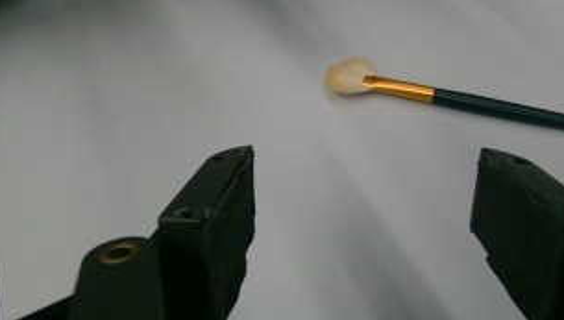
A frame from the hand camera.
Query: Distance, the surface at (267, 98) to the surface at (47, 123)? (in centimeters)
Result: 13.5
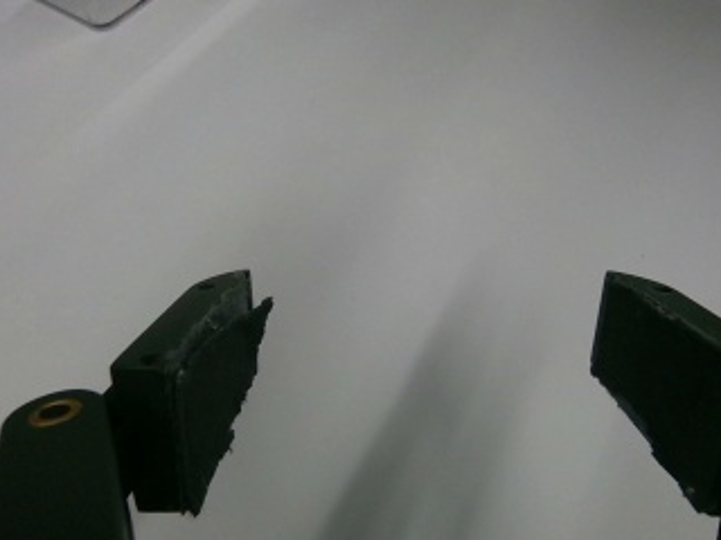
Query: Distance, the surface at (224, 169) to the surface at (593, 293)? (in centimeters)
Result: 15.9
